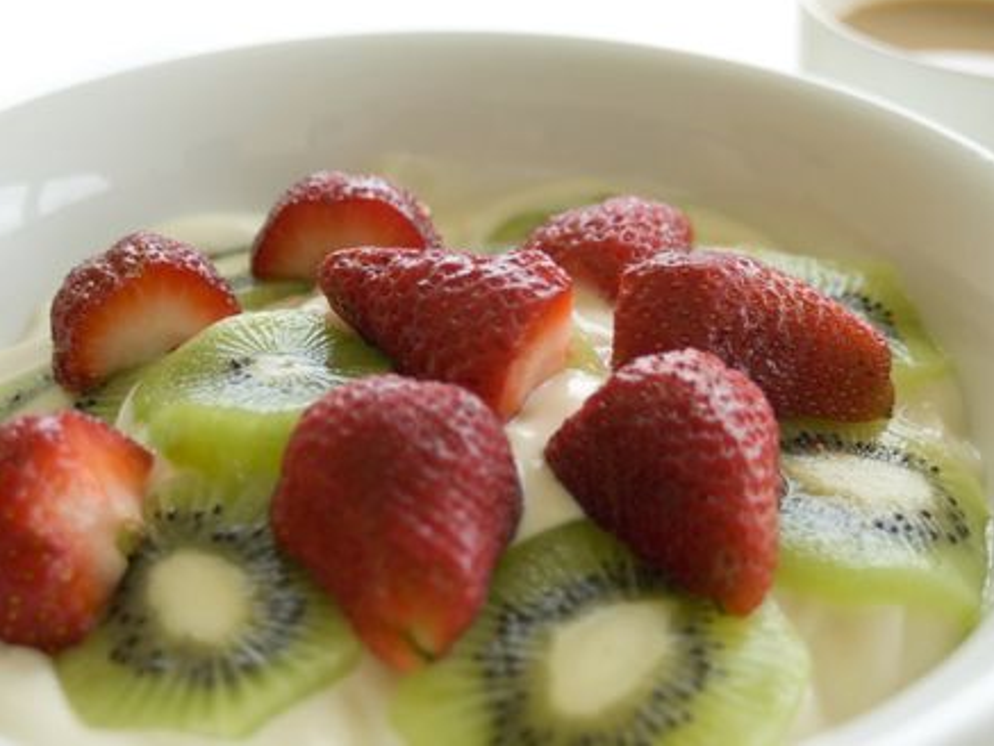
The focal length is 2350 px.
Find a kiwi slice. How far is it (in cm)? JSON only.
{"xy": [205, 624], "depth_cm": 29.0}
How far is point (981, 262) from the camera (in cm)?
35.4
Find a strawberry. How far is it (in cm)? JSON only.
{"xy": [399, 508], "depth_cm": 27.6}
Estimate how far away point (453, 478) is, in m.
0.28
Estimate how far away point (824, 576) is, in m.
0.30
